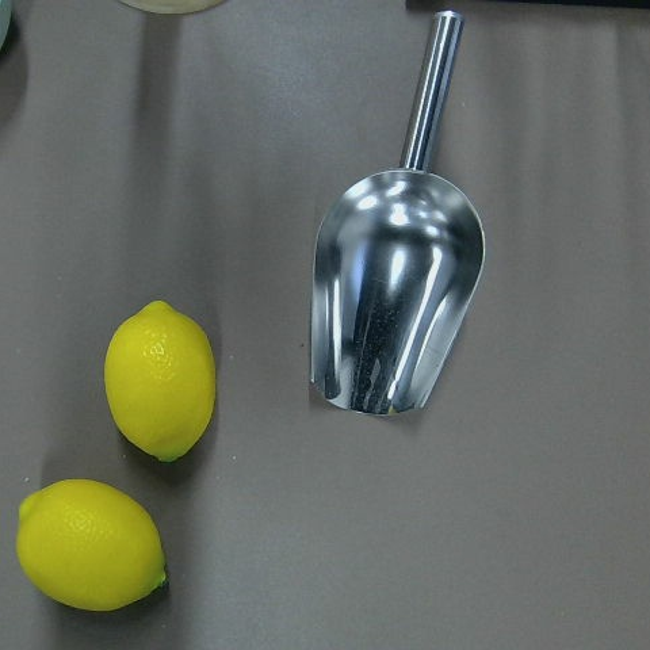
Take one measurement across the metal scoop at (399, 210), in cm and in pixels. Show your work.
Real size ≈ 8.4 cm
Edges: (346, 191), (484, 241)
Apparent size = √((484 − 346)² + (241 − 191)²) = 147 px
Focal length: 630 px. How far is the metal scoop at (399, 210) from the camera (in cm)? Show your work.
Depth = focal length × real size / apparent size = 630 × 8.4 / 147 = 36.0 cm
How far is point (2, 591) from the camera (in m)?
0.40
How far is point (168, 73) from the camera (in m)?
0.42
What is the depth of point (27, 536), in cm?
34.7
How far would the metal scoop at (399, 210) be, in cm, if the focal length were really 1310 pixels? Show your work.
Depth = focal length × real size / apparent size = 1310 × 8.4 / 147 = 74.9 cm
